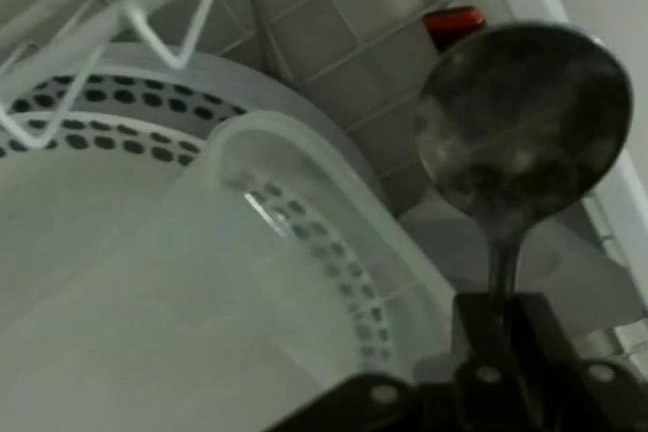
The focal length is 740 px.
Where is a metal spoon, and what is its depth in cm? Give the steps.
Location: (524, 116)
Endpoints: (448, 204), (589, 35)
Apparent size = √((589 - 448)² + (204 - 35)²) = 220 px
True size ≈ 4.6 cm
Depth = focal length · true size / apparent size = 740 · 4.6 / 220 = 15.5 cm
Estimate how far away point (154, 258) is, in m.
0.251
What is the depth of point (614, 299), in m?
0.408
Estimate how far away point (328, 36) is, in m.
0.360
